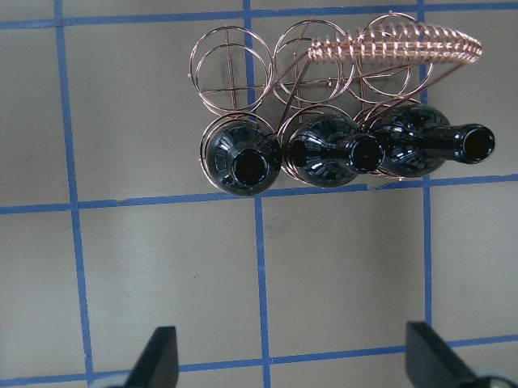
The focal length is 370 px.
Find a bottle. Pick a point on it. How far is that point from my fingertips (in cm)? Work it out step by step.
Where the fingertips would meet: at (289, 332), depth ≈ 16.0 cm
Bottle: at (418, 137), depth ≈ 32.8 cm
Forward = object depth − fingertip depth = 32.8 − 16.0 = 16.8 cm
Right of the fingertips ≈ 12.4 cm
Down from the fingertips ≈ -10.7 cm
Distance = √(forward² + right² + down²) = √(16.8² + 12.4² + (-10.7)²) = 23.5 cm
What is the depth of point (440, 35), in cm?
18.4
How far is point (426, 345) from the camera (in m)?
0.13
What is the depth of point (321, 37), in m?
0.50
